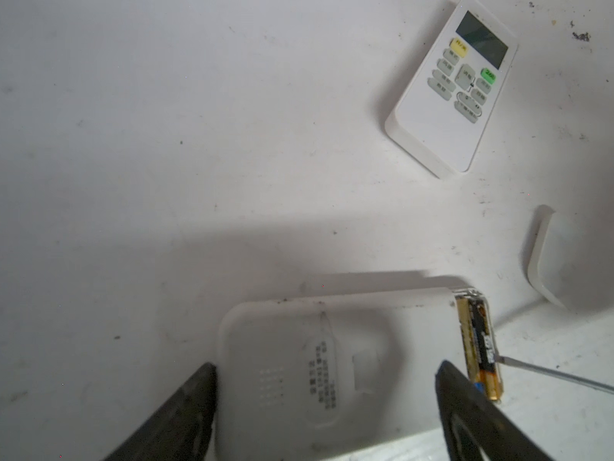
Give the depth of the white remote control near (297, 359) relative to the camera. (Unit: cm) 9.7
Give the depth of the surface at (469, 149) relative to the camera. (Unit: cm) 14.2
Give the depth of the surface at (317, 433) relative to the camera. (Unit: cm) 9.3
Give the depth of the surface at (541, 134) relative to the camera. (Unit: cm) 18.0
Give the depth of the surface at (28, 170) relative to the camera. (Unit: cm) 10.8
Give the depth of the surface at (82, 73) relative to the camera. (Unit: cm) 12.0
